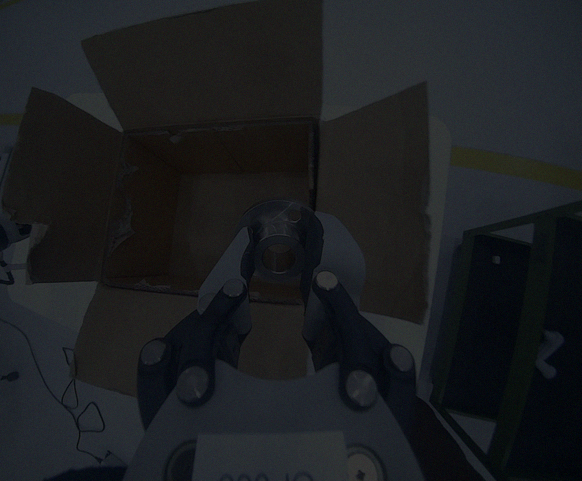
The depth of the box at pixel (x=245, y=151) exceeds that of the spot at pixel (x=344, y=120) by 0.11 m.
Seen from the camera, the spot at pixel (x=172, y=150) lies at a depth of 0.37 m.
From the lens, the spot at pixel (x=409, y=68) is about 1.06 m away.
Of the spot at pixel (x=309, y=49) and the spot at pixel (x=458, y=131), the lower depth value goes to the spot at pixel (x=309, y=49).
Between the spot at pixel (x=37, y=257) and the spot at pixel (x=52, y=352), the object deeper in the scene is the spot at pixel (x=52, y=352).
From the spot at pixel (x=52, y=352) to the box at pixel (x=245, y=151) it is 1.64 m.
